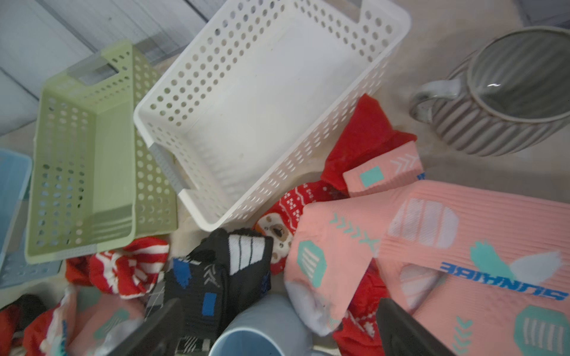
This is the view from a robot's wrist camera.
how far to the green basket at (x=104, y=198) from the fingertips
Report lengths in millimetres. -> 441 mm
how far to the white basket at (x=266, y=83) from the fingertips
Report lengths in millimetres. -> 305 mm
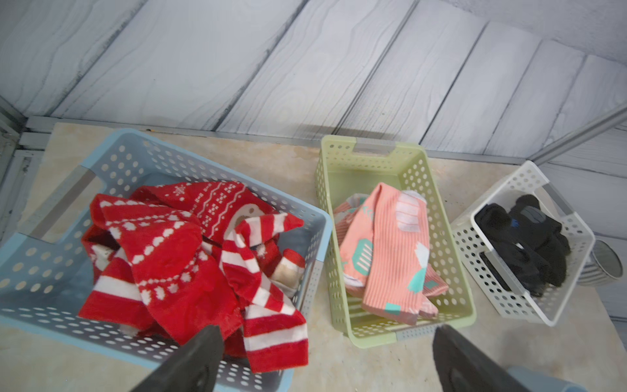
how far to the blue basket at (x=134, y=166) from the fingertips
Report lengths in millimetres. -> 347 mm
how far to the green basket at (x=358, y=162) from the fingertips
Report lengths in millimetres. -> 361 mm
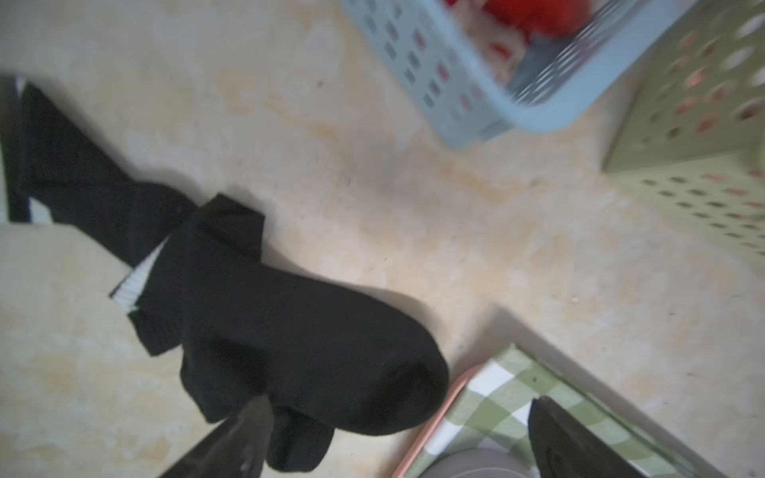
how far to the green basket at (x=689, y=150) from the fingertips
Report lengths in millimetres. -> 178 mm
